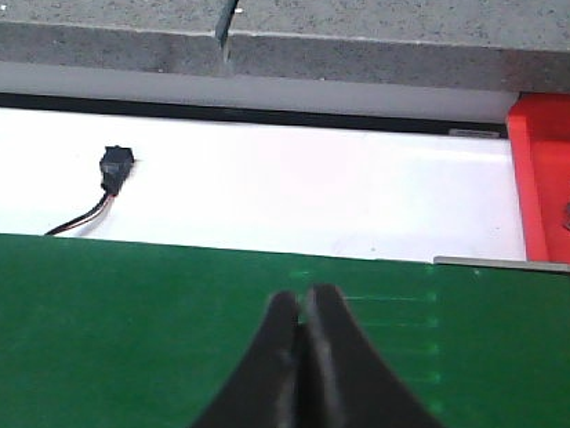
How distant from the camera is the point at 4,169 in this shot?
0.536m

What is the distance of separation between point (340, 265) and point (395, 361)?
6.2 cm

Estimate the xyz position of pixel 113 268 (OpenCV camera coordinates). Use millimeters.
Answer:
(-96, 30, 387)

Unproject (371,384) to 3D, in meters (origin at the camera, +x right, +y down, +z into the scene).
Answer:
(0.011, 0.021, 0.084)

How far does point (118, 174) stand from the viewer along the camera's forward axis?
511 mm

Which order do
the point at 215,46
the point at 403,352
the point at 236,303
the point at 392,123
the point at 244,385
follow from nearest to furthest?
the point at 244,385 → the point at 403,352 → the point at 236,303 → the point at 215,46 → the point at 392,123

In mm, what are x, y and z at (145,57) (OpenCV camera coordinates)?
(-105, -118, 505)

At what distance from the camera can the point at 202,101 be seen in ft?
1.821

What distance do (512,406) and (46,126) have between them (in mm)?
421

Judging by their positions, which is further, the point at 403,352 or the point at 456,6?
the point at 456,6

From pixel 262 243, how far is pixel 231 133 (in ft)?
0.378

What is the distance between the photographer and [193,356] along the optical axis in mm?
350

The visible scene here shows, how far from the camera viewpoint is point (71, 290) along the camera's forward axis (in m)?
0.380

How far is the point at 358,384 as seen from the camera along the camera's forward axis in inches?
3.31

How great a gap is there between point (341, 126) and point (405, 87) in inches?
2.58

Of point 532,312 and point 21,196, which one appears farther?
point 21,196

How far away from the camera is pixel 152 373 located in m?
0.346

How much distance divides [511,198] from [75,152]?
0.338 metres

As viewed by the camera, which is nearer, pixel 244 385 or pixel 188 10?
pixel 244 385

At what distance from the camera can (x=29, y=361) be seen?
1.166 feet

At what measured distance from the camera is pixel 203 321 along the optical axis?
362 mm

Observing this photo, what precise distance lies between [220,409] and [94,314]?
1.002ft

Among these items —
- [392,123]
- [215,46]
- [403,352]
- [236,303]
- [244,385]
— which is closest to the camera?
[244,385]
